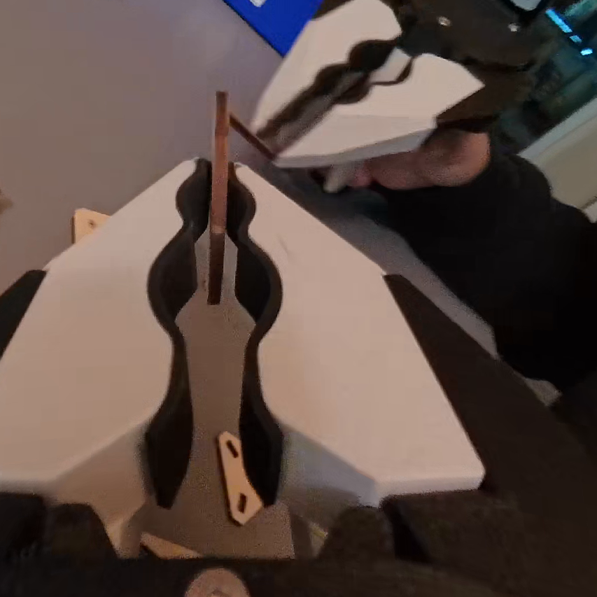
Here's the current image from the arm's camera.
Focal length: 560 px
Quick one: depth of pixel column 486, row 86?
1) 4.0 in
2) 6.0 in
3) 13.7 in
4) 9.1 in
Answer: 4
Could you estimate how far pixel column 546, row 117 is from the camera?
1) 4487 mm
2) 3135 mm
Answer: 1
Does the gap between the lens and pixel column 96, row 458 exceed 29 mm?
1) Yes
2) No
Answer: 1
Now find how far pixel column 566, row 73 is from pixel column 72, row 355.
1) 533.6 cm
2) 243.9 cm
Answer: 1
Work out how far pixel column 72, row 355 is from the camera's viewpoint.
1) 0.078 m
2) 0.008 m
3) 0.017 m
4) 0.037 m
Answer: 1
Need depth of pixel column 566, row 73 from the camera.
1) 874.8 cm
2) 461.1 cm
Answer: 2
